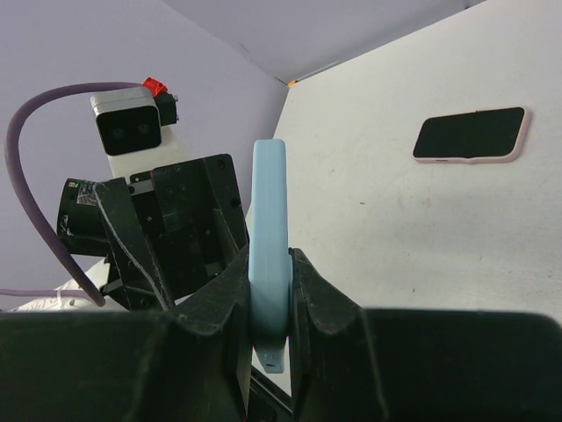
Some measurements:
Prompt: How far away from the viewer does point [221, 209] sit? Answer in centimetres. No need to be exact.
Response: 25 cm

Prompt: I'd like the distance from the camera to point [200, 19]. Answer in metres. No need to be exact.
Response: 0.87 m

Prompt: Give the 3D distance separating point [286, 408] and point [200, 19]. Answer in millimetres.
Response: 888 mm

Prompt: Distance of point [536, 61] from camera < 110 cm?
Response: yes

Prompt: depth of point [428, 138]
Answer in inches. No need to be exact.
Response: 21 in

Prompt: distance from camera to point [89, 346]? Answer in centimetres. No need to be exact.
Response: 3 cm

